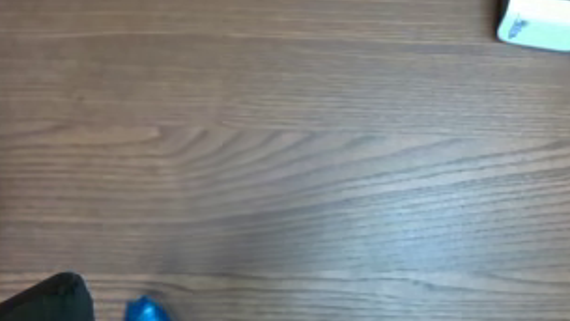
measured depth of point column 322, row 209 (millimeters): 534
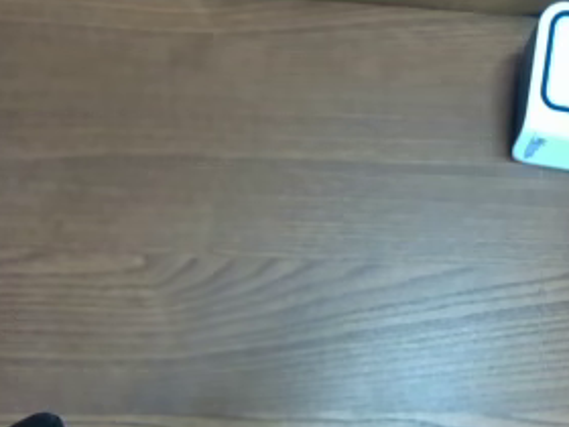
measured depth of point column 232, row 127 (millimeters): 591
